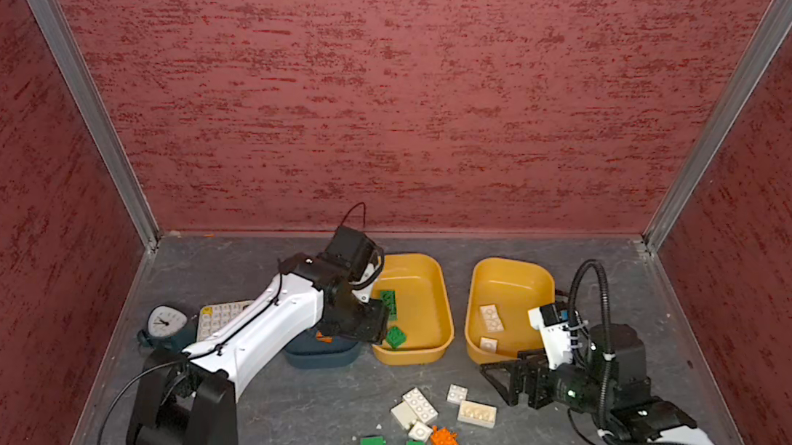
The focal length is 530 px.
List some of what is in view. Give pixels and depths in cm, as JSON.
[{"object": "orange long lego beam", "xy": [444, 443], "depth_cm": 90.0}, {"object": "cream 2x4 lego plate", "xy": [483, 415], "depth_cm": 94.6}, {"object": "white lego block", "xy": [406, 417], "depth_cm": 94.0}, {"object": "white 2x4 lego brick", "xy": [414, 398], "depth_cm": 95.9}, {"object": "cream lego brick", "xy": [493, 321], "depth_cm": 107.3}, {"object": "white 2x2 lego plate", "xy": [494, 323], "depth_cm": 106.8}]
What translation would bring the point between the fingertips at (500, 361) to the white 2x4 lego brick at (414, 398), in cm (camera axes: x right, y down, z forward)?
-12.8, 8.6, 12.1
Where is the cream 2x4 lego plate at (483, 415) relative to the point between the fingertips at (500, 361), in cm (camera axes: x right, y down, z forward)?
-0.6, 11.3, 10.7
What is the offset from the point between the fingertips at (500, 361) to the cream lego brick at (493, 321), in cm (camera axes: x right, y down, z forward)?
4.0, -4.8, 23.4
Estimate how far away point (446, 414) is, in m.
0.949
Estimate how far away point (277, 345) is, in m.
0.595
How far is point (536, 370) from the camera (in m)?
0.729
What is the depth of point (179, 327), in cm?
101.9
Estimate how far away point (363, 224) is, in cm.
125.5
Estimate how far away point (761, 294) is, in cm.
94.0
